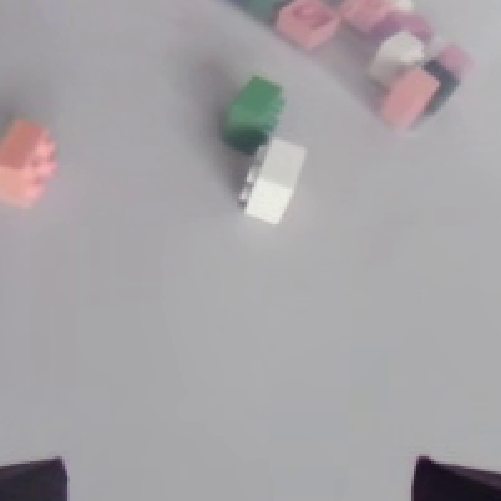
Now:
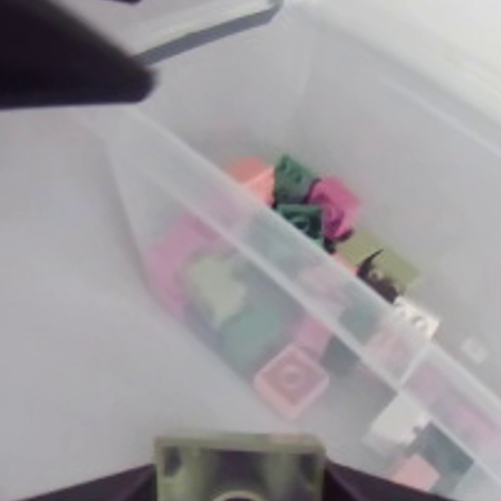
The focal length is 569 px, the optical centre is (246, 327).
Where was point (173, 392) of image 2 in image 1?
[207, 33]
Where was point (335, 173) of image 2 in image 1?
out of view
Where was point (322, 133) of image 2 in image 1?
out of view
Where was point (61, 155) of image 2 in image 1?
out of view
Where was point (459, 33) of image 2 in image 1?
out of view
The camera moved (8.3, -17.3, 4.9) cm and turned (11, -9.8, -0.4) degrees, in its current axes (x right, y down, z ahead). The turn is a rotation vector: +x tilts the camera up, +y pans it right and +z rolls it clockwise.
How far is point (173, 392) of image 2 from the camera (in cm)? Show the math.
In image 1: (207, 33)
Lens distortion: too large to triangulate
Estimated depth ~ 34.3 cm
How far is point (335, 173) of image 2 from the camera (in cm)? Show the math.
In image 1: out of view, so can't triangulate
Estimated depth ~ 38.0 cm
